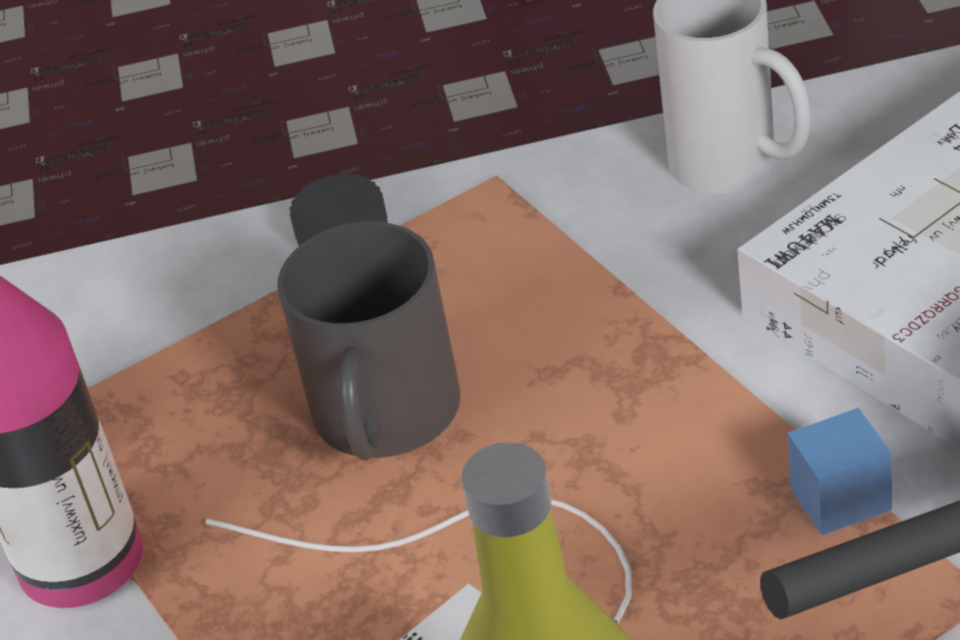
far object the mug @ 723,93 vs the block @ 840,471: mug
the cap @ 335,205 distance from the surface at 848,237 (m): 0.3
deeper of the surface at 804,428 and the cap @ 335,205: cap @ 335,205
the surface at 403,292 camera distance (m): 1.2
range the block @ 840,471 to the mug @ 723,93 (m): 0.3
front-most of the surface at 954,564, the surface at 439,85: surface at 954,564
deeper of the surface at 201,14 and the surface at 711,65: surface at 201,14
